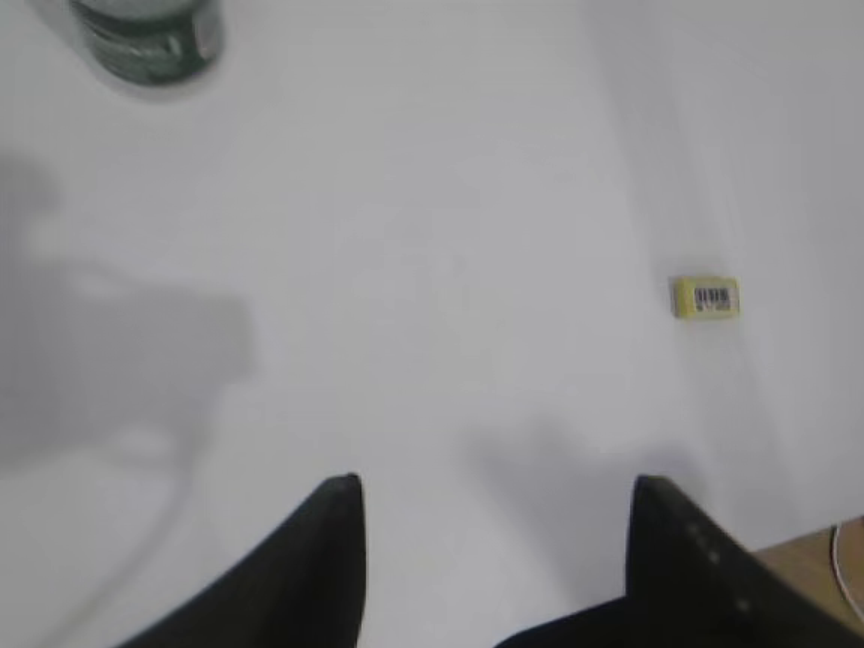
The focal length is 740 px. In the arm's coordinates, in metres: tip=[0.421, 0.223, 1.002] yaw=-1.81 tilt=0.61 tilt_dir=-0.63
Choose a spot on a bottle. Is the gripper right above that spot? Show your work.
Bottle: at (147, 41)
Spot straight below the gripper: (357, 494)
Offset right in the picture: about -0.094 m
Offset up in the picture: about 0.173 m
Picture right, in the arm's axes = (cos(yaw), sin(yaw)) = (cos(-1.81), sin(-1.81)) = (-0.237, -0.972)
Picture up, in the arm's axes = (-sin(yaw), cos(yaw)) = (0.972, -0.237)
Move = offset right * picture right + offset up * picture up = -0.094 * (-0.237, -0.972) + 0.173 * (0.972, -0.237) = (0.190, 0.050) m
New position = tip + move = (0.421, 0.223) + (0.190, 0.050) = (0.611, 0.273) m
Distance to move = sqrt(0.190^2 + 0.050^2) = 0.196 m
Lined up (within 0.02 m)? 0.196 >= 0.02, so no
